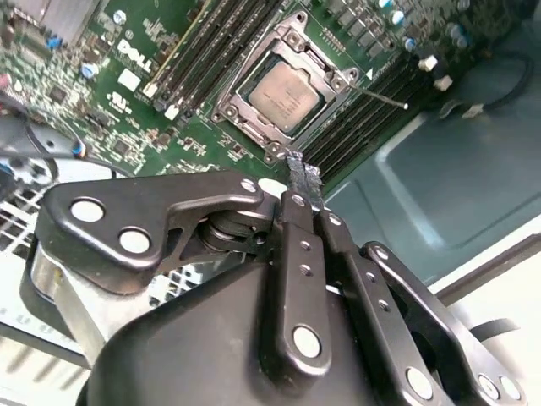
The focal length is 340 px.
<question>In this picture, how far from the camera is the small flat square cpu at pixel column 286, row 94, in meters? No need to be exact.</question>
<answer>The depth is 0.25 m.</answer>
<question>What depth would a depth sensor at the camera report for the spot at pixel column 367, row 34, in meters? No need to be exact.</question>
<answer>About 0.23 m.</answer>
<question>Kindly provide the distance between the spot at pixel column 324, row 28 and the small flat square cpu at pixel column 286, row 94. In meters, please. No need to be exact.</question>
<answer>Around 0.05 m, point to point.</answer>
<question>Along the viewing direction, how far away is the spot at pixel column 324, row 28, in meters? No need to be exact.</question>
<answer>Approximately 0.23 m.</answer>
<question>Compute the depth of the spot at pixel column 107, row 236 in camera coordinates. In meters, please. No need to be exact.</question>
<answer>Roughly 0.07 m from the viewpoint.</answer>
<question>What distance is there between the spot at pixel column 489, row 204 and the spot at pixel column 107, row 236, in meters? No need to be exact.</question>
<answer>I'd say 0.19 m.</answer>
